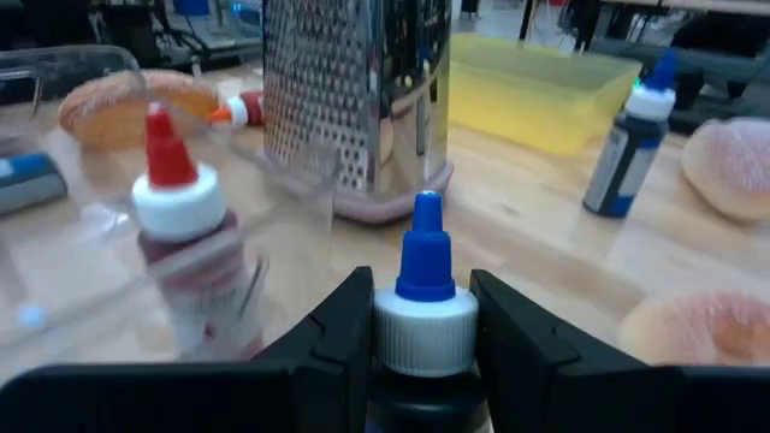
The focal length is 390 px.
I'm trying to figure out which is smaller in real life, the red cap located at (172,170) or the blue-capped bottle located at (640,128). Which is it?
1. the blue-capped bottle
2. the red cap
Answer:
2
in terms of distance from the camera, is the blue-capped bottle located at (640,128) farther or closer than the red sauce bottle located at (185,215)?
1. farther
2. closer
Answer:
1
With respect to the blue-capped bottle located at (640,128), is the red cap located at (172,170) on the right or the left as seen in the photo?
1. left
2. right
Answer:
1
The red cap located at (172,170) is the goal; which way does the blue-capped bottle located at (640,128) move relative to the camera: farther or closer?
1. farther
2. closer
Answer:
2
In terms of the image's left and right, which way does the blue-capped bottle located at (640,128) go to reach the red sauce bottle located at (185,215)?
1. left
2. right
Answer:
1
